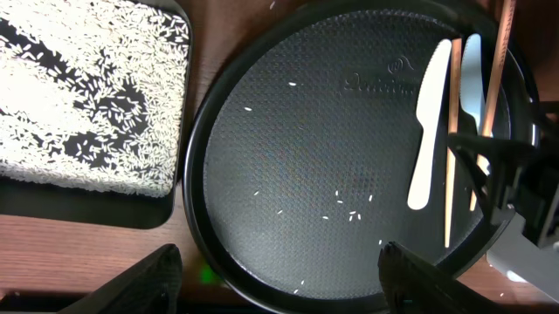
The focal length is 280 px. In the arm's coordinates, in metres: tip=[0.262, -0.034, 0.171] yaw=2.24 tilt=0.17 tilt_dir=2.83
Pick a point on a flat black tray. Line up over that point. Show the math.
Flat black tray: pixel (180, 132)
Spot straight below the gripper: (252, 126)
Gap right in the picture ≈ -0.065 m
Gap up in the picture ≈ -0.005 m
Picture right, in the arm's axes = (cos(yaw), sin(yaw)) = (cos(2.24), sin(2.24)) = (-0.620, 0.784)
Picture up, in the arm's axes = (-sin(yaw), cos(yaw)) = (-0.784, -0.620)
Move = gap right × picture right + gap up × picture up = -0.065 × (-0.620, 0.784) + (-0.005) × (-0.784, -0.620) = (0.044, -0.048) m
New position = tip + move = (0.262, -0.034) + (0.044, -0.048) = (0.306, -0.082) m
Length of the move = √(0.044² + (-0.048)²) = 0.065 m
Lined up to begin with (within 0.02 m)? 0.065 ≥ 0.02, so no
